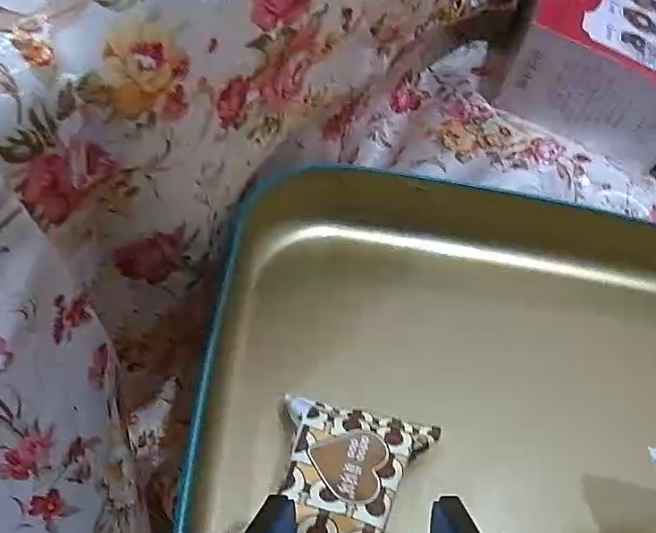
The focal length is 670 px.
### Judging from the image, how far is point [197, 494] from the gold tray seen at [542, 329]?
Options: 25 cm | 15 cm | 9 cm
15 cm

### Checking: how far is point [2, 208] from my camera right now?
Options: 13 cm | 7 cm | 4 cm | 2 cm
13 cm

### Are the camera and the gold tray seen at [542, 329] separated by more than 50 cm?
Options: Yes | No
No

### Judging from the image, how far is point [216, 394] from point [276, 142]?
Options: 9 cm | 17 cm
9 cm

